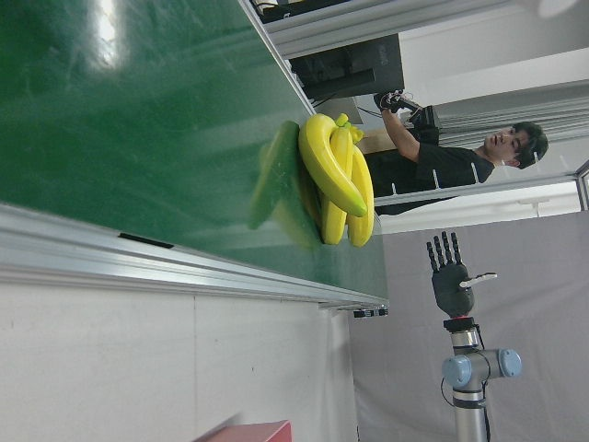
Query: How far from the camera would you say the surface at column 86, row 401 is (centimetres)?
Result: Around 42.7 centimetres
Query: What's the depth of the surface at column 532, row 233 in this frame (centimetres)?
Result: Around 158.0 centimetres
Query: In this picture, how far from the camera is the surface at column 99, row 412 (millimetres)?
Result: Around 441 millimetres
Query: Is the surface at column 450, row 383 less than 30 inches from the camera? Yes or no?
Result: No
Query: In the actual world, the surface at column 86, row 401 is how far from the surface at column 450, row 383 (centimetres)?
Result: Around 95.7 centimetres
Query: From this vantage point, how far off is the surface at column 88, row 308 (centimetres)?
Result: Around 44.4 centimetres
